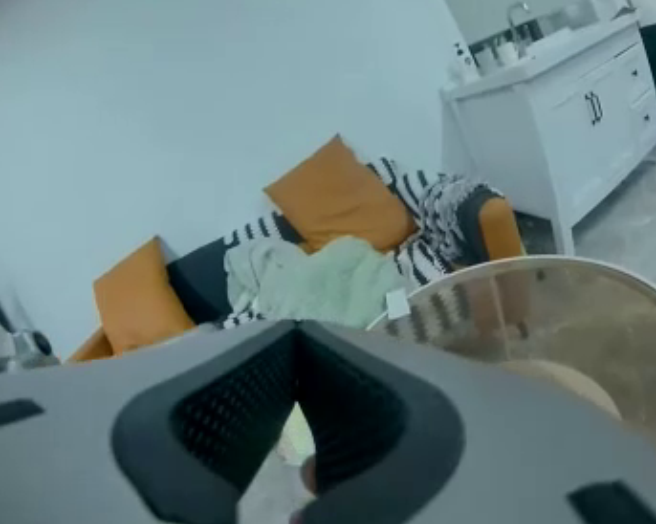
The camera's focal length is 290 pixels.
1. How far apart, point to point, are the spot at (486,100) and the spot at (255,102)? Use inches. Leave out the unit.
38
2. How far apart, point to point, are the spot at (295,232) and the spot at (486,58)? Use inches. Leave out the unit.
46
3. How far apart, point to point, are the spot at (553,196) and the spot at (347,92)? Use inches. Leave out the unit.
37
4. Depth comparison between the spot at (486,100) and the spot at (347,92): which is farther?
spot at (347,92)
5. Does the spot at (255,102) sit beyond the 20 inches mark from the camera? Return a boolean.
true
